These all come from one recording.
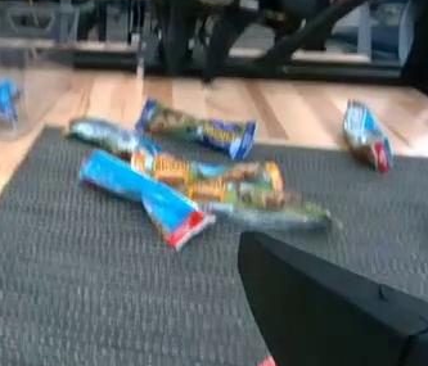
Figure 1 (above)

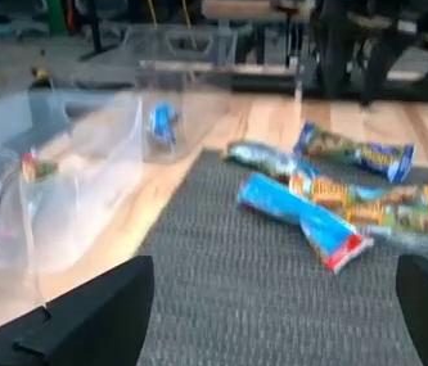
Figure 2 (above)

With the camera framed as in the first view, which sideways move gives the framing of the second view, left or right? left
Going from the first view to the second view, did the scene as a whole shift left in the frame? no
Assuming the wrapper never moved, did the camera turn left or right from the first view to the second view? left
